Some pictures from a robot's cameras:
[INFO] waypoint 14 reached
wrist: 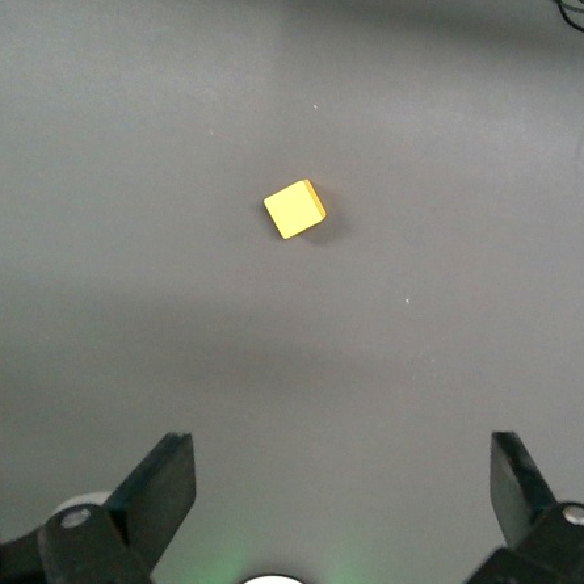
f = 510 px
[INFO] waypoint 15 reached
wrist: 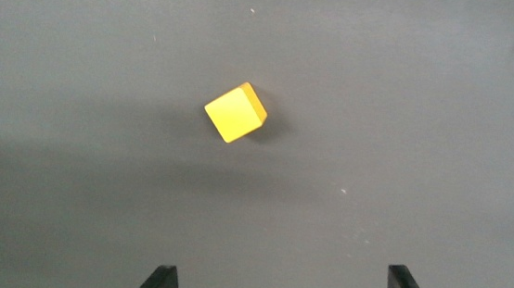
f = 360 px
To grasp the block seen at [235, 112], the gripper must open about 0.064 m.
